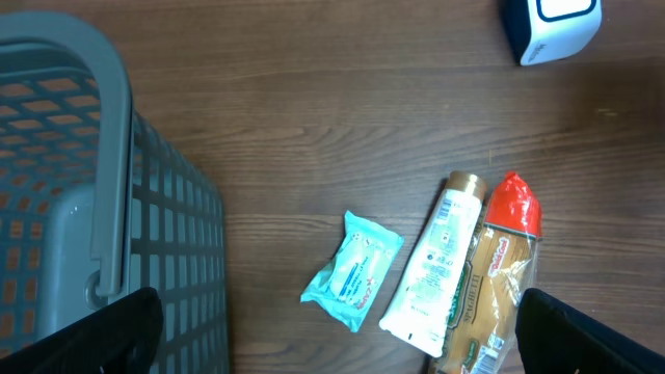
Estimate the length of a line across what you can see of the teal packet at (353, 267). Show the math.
Physical span ≈ 12.2 cm
Edges: (329, 313), (377, 224)
Apparent span = √((377 - 329)² + (313 - 224)²) = 101 px
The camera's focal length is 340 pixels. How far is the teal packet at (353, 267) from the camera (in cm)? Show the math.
Depth = focal length · physical span / apparent span = 340 · 12.2 / 101 = 41.1 cm
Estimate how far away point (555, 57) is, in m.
0.463
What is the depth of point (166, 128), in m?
0.491
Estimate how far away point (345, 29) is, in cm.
50.4
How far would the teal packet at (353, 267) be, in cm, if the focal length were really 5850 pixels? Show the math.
Depth = focal length · physical span / apparent span = 5850 · 12.2 / 101 = 706.6 cm
